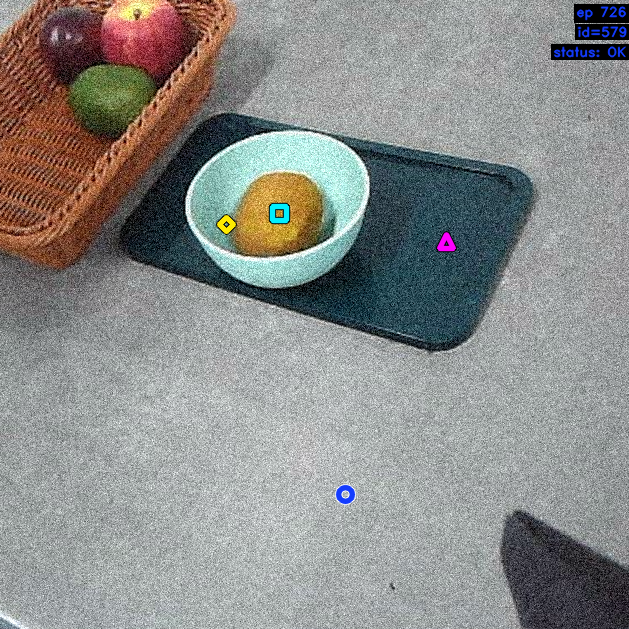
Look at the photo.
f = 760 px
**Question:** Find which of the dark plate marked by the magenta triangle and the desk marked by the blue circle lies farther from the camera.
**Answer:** I think the dark plate.

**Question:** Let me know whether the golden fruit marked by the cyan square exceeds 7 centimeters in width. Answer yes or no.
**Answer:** no

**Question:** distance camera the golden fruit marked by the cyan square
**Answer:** I'd say 49.3 centimeters.

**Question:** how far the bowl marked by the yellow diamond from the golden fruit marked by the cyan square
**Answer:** Around 4.6 centimeters, point to point.

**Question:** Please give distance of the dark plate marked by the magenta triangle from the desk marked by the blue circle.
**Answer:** It comes to 19.7 centimeters.

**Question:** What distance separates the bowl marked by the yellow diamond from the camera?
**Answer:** The depth is 52.5 centimeters.

